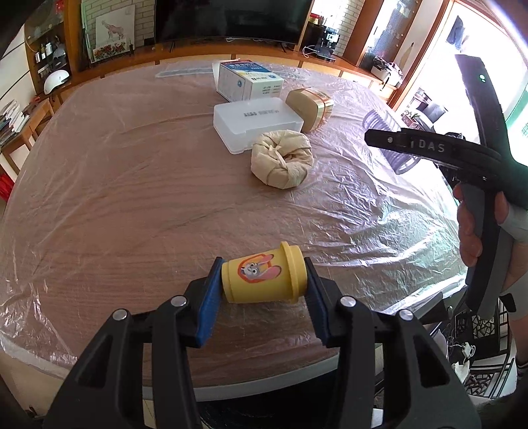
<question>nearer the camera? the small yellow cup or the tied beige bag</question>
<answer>the small yellow cup</answer>
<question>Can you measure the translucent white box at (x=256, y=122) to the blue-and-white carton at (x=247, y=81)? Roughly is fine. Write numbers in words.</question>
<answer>six centimetres</answer>
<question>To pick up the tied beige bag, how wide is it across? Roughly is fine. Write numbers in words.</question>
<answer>five centimetres</answer>
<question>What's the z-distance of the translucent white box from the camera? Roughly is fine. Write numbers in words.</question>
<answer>seventeen centimetres</answer>
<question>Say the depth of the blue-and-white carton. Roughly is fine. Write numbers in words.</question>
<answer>eighteen centimetres</answer>
